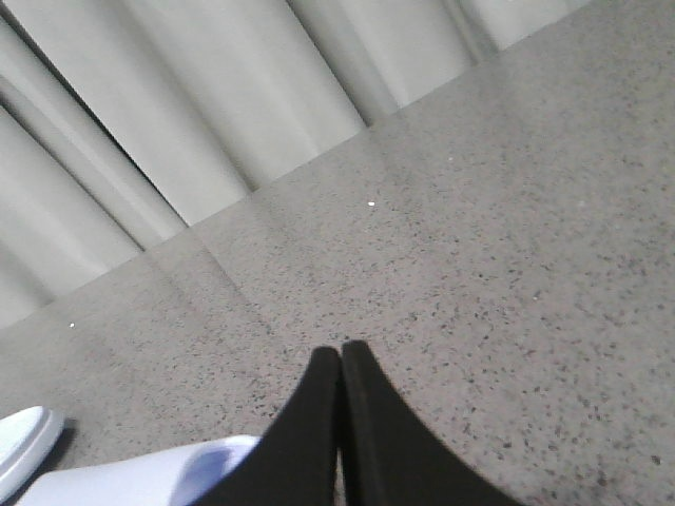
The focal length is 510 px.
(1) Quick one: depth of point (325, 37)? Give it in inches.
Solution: Approximately 22.6 in.
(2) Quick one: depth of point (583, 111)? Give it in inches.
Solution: Approximately 14.3 in.
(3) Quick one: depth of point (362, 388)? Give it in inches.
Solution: Approximately 3.6 in.
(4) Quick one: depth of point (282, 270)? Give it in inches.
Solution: Approximately 16.4 in.
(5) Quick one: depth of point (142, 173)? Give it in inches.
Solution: Approximately 26.0 in.
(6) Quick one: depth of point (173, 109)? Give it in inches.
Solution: Approximately 23.9 in.
